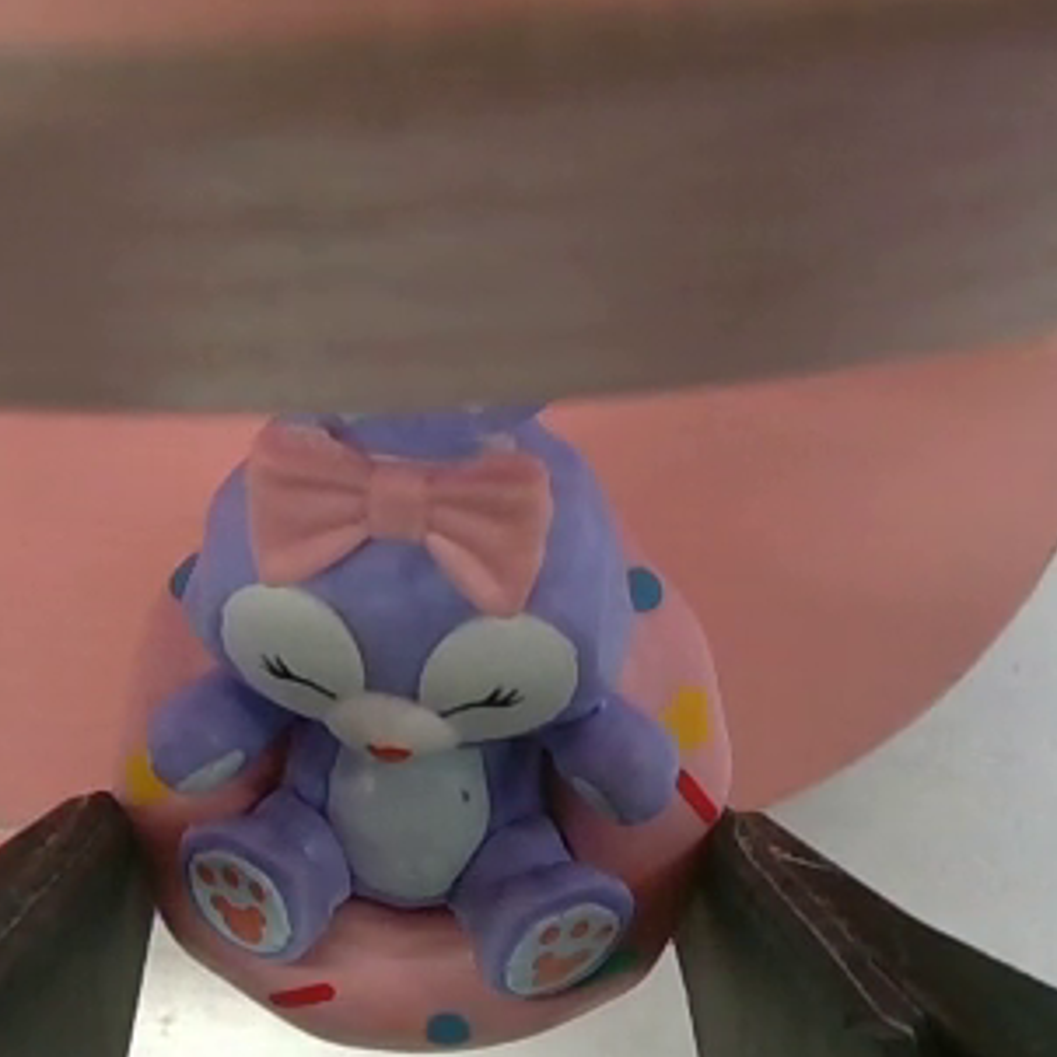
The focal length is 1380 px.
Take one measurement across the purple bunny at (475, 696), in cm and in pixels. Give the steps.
Real size ≈ 4.0 cm
Edges: (221, 660), (654, 722)
Size in the image = √((654 − 221)² + (722 − 660)²) = 437 px
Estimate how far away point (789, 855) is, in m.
0.123
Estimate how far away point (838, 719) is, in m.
0.172
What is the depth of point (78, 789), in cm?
17.4
